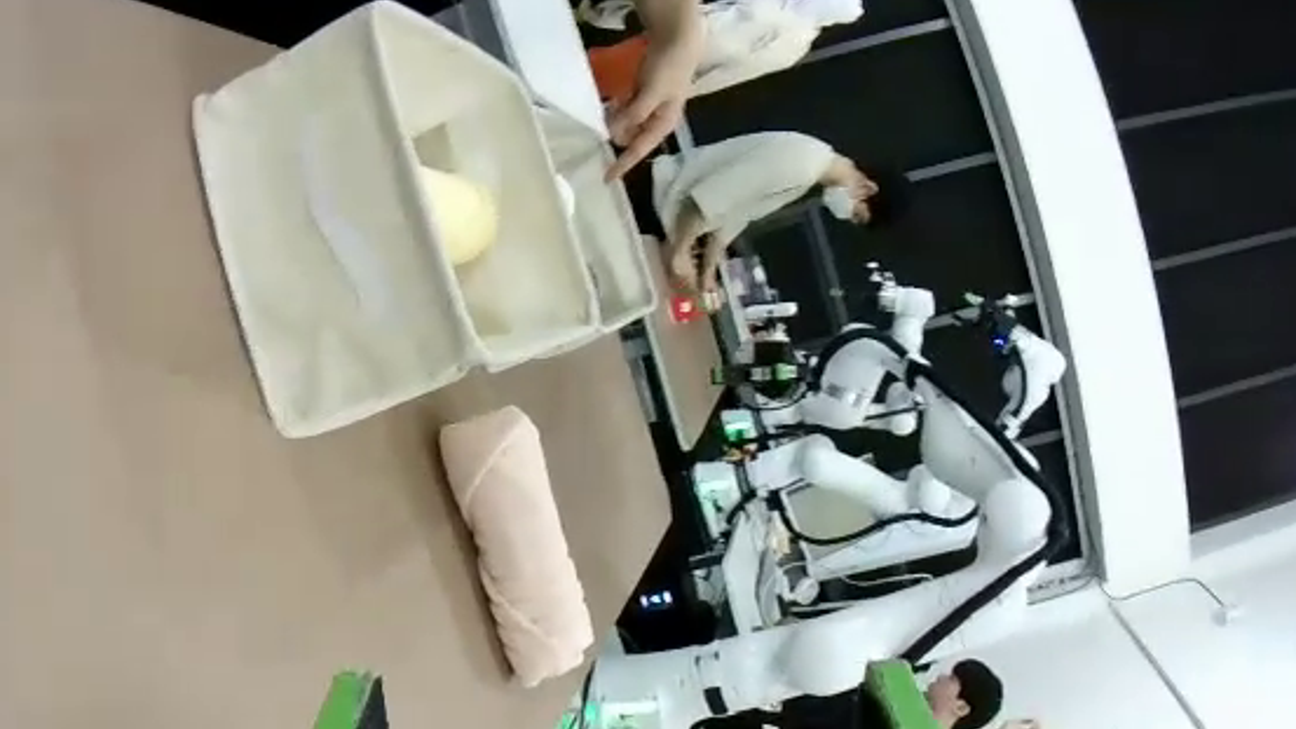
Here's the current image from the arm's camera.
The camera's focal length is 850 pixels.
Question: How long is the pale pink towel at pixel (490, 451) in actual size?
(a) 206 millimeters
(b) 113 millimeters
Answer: a

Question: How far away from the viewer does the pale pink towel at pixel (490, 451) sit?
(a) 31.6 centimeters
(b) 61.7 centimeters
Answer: b

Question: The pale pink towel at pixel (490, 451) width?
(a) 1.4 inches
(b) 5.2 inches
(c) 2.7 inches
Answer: c

